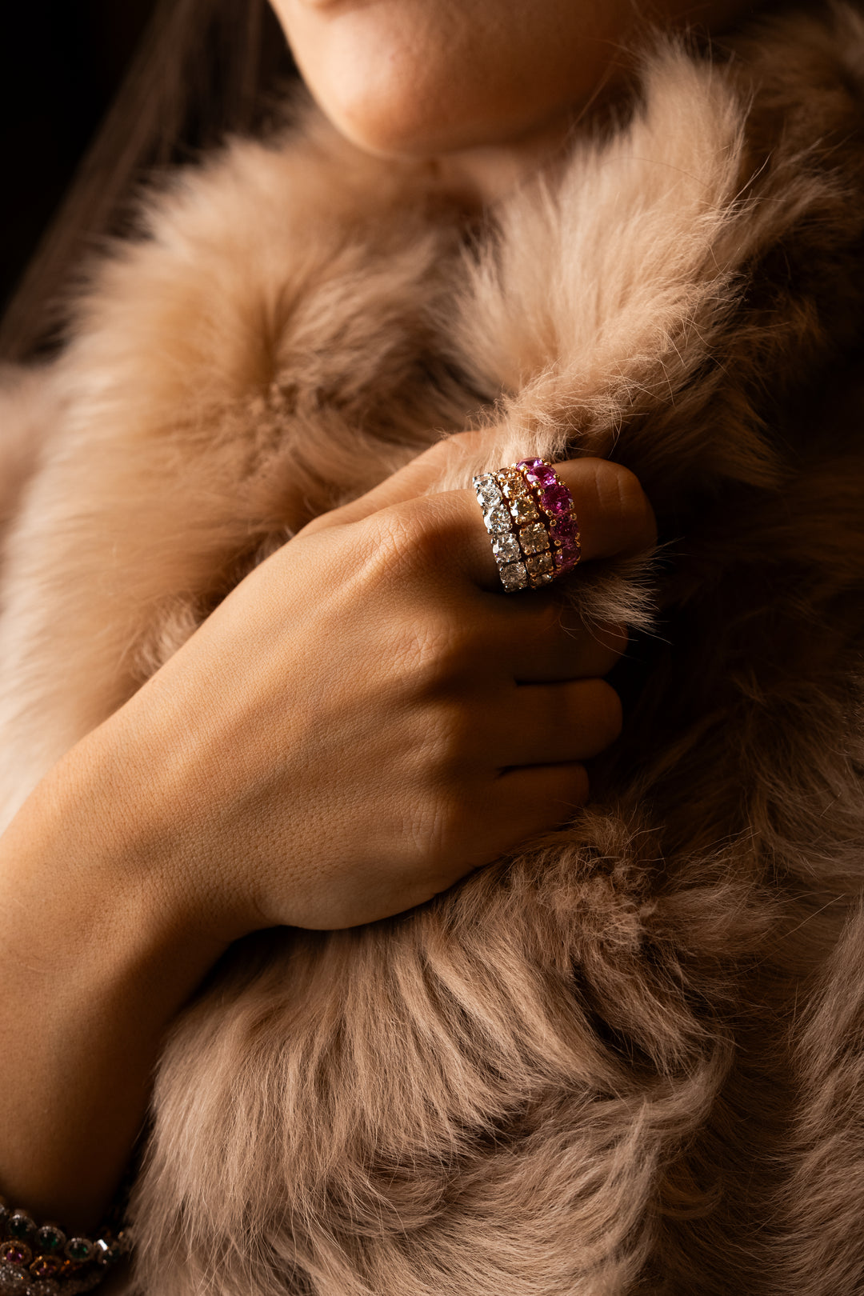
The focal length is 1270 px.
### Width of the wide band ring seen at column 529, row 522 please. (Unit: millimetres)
15 mm.

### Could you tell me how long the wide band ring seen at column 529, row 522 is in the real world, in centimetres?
2.1 cm.

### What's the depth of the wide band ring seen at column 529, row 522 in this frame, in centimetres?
21.4 cm.

